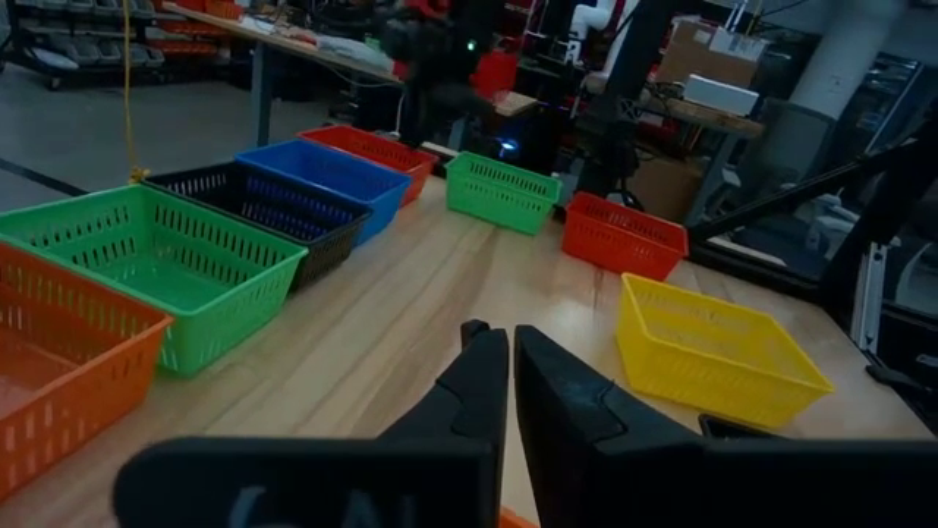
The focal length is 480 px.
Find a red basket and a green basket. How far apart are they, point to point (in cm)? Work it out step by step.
Red basket: pixel (620, 239), depth ~ 59.8 cm
Green basket: pixel (496, 191), depth ~ 64.1 cm
Difference in the image plane ~ 16.9 cm
Depth difference = 64.1 - 59.8 = 4.3 cm
Distance = sqrt(difference in the image plane**2 + depth difference**2) = sqrt(16.9**2 + 4.3**2) = 17.4 cm
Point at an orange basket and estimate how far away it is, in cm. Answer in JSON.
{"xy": [79, 332], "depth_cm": 27.1}
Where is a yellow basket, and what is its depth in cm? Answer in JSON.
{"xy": [711, 357], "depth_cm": 36.2}
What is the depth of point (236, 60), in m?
4.204
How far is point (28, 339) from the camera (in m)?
0.285
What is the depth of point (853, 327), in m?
0.619
